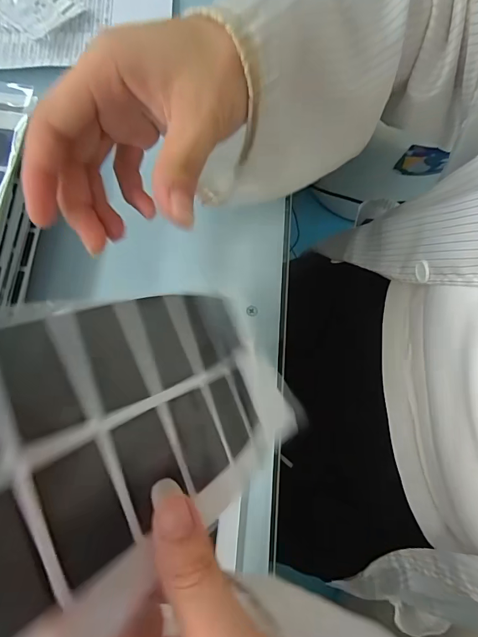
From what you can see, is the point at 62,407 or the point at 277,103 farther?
the point at 277,103

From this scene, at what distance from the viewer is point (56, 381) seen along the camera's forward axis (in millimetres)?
125

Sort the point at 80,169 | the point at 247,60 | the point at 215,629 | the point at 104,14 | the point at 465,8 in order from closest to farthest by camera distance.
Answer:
the point at 215,629 → the point at 247,60 → the point at 80,169 → the point at 465,8 → the point at 104,14

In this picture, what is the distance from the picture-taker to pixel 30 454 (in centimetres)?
11.0

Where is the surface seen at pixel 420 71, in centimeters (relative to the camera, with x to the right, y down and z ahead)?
(13.3, -18.1, 29.0)

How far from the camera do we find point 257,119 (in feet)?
0.644

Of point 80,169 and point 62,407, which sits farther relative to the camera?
point 80,169

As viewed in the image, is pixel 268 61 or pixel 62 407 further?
pixel 268 61

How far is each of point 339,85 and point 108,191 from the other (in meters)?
0.143

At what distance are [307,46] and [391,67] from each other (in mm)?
84

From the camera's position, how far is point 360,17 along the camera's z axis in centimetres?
22.7

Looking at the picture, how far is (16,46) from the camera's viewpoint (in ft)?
1.078

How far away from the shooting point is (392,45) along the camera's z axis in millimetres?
241

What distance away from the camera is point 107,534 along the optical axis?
12.3 centimetres

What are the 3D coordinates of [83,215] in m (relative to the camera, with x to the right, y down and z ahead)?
(-0.081, -0.053, 0.199)

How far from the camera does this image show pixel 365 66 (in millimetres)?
234

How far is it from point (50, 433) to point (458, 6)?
35.0cm

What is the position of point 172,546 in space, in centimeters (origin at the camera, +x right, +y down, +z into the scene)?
(-2.3, 7.9, 12.7)

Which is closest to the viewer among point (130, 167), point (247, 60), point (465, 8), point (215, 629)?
point (215, 629)

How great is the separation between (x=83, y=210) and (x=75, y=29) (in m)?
0.235

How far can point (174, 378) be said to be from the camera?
0.166 metres

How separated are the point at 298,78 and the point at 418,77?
154mm

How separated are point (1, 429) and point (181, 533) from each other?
70mm
